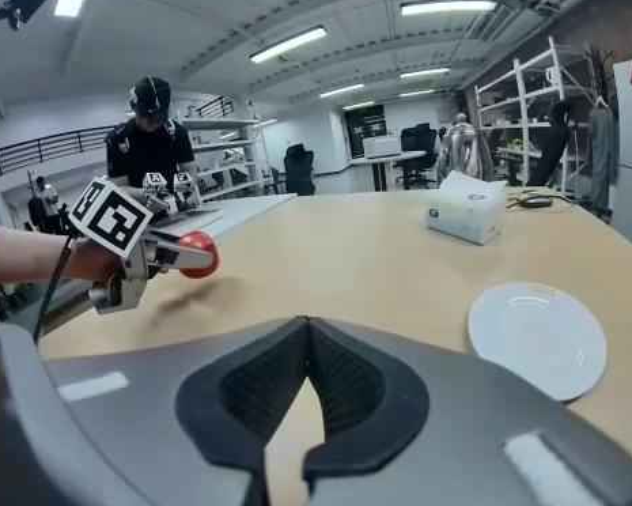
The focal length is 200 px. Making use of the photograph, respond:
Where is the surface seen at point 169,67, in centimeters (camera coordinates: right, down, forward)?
(-235.3, -282.5, 199.0)

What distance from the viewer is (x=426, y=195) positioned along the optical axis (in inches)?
23.49

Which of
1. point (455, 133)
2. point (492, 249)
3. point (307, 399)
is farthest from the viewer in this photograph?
point (455, 133)

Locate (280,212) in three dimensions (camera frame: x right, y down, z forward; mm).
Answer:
(-129, -144, 729)

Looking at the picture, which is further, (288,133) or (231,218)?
(288,133)

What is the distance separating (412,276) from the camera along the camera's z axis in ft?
0.941

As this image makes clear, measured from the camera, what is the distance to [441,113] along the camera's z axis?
4.305m

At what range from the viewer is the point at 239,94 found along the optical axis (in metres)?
3.674

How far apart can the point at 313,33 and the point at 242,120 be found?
2.104 meters

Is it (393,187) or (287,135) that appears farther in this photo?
(287,135)

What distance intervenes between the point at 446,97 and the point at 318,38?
405.4cm

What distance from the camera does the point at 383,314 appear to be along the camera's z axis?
0.239 m

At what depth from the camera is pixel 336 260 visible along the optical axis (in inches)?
14.66

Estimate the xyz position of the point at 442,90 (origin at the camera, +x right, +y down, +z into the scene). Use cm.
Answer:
(353.4, -426.5, 401.6)

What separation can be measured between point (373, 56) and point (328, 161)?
275.6 centimetres

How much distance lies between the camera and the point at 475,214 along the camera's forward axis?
29.0cm

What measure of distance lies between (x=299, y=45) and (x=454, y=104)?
14.611 ft

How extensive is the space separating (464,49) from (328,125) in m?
3.787

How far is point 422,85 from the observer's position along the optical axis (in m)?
4.105

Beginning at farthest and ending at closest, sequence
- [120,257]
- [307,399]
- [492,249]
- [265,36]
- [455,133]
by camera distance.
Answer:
[265,36]
[455,133]
[492,249]
[120,257]
[307,399]

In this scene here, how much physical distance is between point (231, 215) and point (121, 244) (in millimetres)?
642

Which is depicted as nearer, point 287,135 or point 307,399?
point 307,399

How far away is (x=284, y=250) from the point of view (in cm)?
44.6
